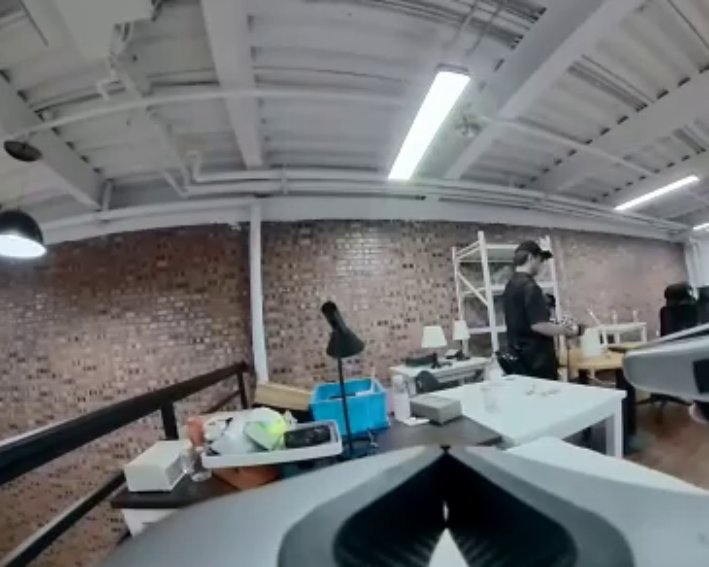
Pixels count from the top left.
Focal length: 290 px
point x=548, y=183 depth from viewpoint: 3193 millimetres.
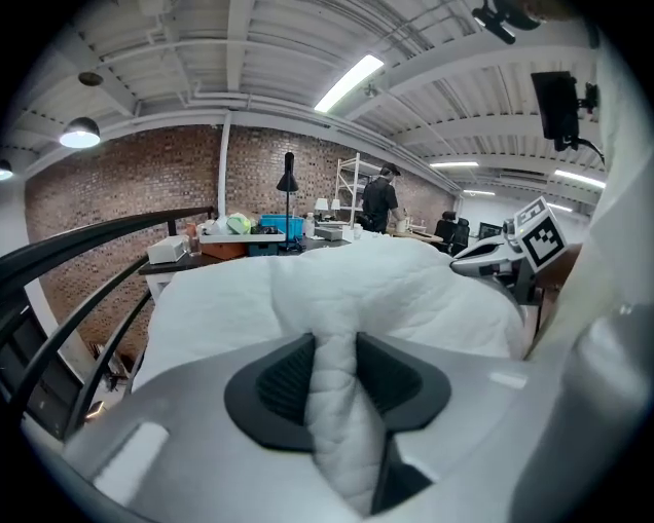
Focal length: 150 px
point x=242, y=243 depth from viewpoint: 688 millimetres.
